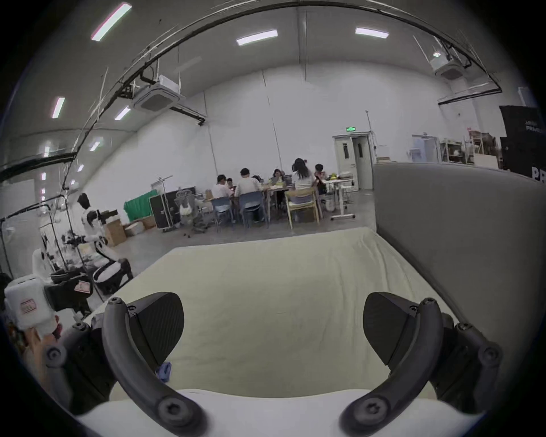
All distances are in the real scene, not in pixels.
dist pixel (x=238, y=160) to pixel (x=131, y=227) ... 5.57 m
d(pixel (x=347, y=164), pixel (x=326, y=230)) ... 4.04 m
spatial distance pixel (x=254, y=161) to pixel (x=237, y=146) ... 0.93 m
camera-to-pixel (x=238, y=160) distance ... 5.89 m
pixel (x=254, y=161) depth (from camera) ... 5.83 m
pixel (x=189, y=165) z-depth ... 6.22 m
